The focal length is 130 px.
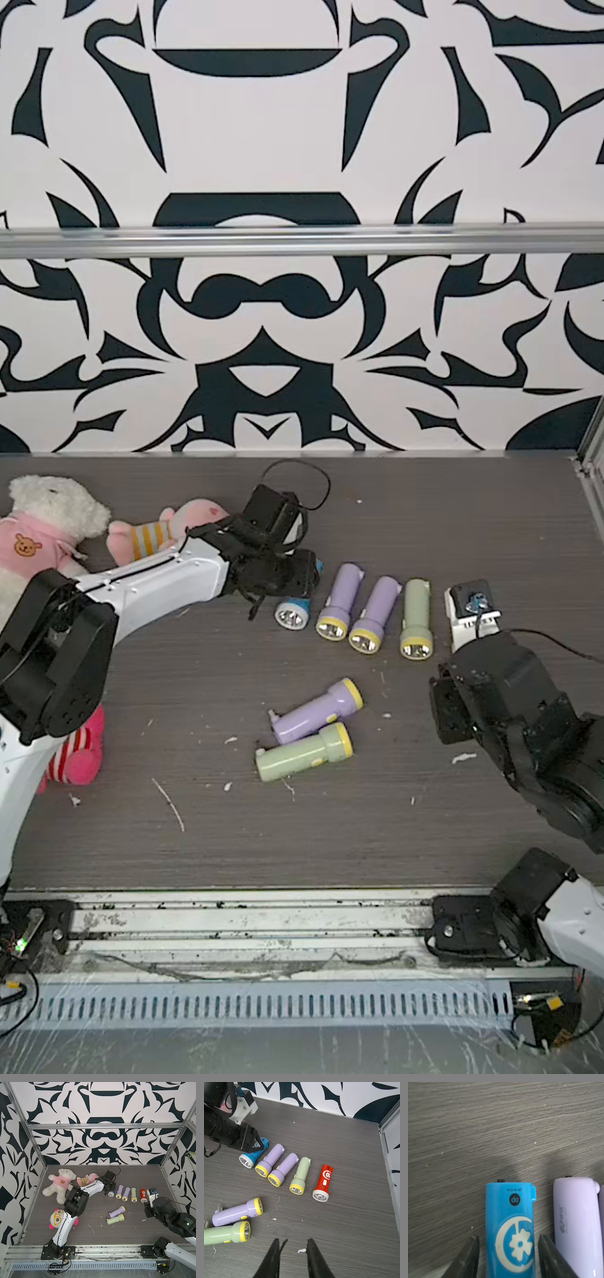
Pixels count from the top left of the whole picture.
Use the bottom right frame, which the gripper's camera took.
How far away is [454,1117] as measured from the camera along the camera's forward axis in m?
0.109

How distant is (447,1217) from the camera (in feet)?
0.355

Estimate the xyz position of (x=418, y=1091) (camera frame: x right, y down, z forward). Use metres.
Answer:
(-0.070, -0.067, 0.101)

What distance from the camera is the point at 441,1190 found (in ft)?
0.350

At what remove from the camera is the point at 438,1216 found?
10.6 centimetres

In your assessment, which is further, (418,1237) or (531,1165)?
(531,1165)

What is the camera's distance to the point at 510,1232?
8.1 cm

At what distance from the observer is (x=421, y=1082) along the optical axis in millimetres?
102

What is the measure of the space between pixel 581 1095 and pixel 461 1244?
196 millimetres

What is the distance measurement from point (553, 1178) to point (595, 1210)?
45mm

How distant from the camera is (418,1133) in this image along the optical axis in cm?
10.2

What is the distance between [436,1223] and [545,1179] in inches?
4.08

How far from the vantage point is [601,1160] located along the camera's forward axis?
0.519 ft

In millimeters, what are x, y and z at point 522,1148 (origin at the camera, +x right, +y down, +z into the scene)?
(16, -29, 128)

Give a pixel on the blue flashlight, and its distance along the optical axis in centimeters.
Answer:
(509,1214), 8.3 centimeters

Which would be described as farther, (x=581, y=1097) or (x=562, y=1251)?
(x=581, y=1097)

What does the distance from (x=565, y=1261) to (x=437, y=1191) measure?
96 mm
